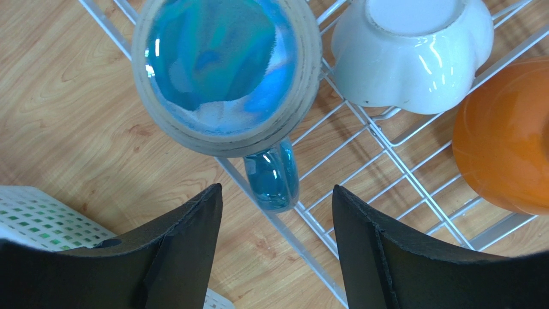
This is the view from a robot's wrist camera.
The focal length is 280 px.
> Is the blue patterned mug at pixel (226, 70) nearer the camera than the spot at (463, 41) is? Answer yes or no.
Yes.
> Depth to the spot at (64, 16), please.
11.1 inches.
> Report the point-to-point distance between the blue patterned mug at pixel (226, 70) and the spot at (131, 185).
9.7 inches.
> i need the depth for the spot at (142, 25)
4.5 inches.
> Has the spot at (48, 195) got more than 20 inches of space between it and the camera? Answer yes or no.
No.
> From where this photo was taken, how far away is the spot at (85, 207)?
12.5 inches.
